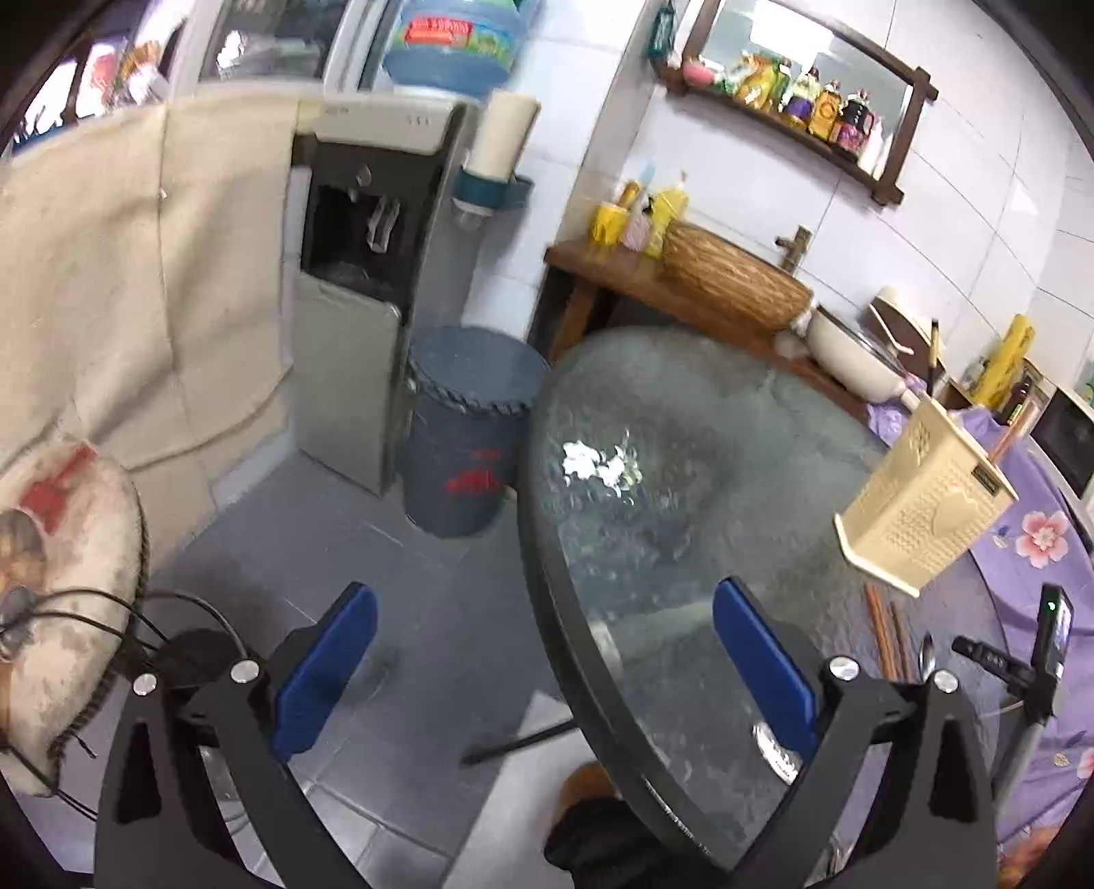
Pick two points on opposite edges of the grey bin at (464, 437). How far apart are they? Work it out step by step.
Real size ≈ 52.0 cm
Edges: (463, 537), (480, 327)
Apparent size = √((480 - 463)² + (537 - 327)²) = 211 px
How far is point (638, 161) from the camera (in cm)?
97.4
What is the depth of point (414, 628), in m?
0.828
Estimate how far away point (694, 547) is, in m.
0.262
